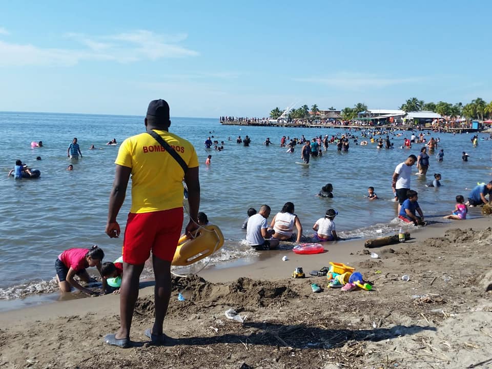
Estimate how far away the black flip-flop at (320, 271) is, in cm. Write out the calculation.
Endpoints: (309, 274), (328, 268)
Actual size ≈ 28.4 cm
Size in the image = √((328 - 309)² + (274 - 268)²) = 20 px
Focal length ≈ 440 px
Depth = focal length × actual size / size in the image = 440 × 28.4 / 20 = 624.8 cm
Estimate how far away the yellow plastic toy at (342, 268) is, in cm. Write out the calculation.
Endpoints: (329, 267), (354, 270)
Actual size ≈ 33.9 cm
Size in the image = √((354 - 329)² + (270 - 267)²) = 25 px
Depth = focal length × actual size / size in the image = 440 × 33.9 / 25 = 596.6 cm
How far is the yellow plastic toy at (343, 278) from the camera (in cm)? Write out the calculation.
Endpoints: (335, 279), (352, 272)
Actual size ≈ 23.0 cm
Size in the image = √((352 - 335)² + (279 - 272)²) = 18 px
Depth = focal length × actual size / size in the image = 440 × 23.0 / 18 = 562.2 cm
